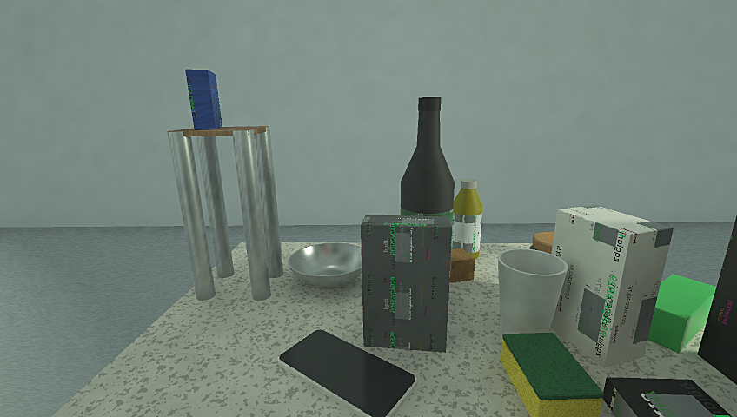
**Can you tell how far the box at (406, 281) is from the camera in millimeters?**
413 mm

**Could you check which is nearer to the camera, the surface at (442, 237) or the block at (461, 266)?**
the surface at (442, 237)

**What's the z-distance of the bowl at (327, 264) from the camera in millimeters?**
659 mm

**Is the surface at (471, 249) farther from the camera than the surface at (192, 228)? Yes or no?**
yes

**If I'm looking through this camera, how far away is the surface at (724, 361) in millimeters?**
388 mm

